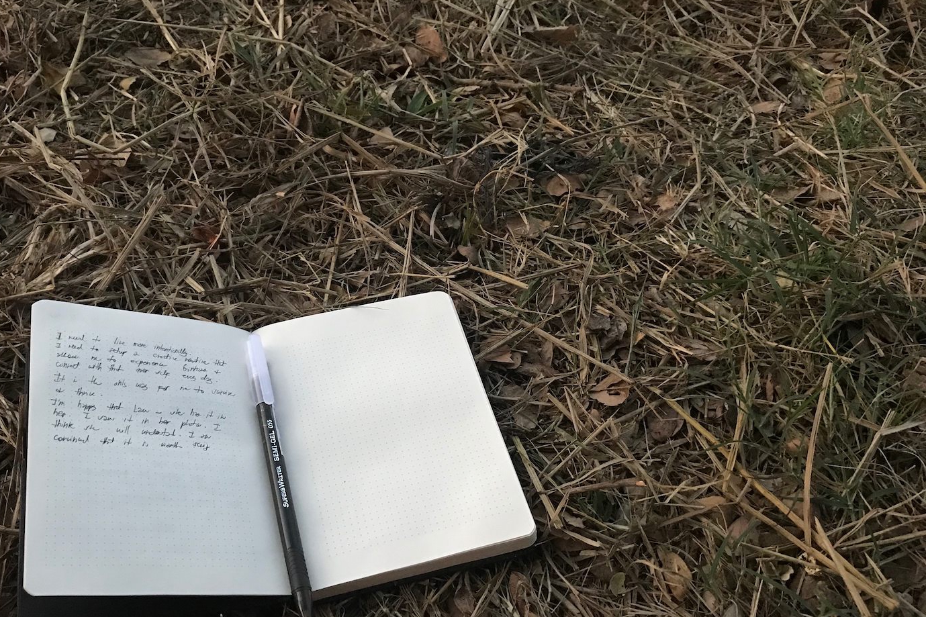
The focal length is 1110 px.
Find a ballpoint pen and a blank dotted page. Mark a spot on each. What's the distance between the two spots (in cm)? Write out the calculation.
Ballpoint pen: pixel (280, 487), depth ~ 41.4 cm
Blank dotted page: pixel (390, 440), depth ~ 43.9 cm
Difference across the image ~ 4.4 cm
Depth difference = 43.9 - 41.4 = 2.5 cm
Total distance = sqrt(difference across the image**2 + depth difference**2) = sqrt(4.4**2 + 2.5**2) = 5.1 cm
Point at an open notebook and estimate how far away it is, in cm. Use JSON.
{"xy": [205, 469], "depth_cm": 41.4}
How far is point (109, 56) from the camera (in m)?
0.571
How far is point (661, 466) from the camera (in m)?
0.455
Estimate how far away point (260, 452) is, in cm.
42.9
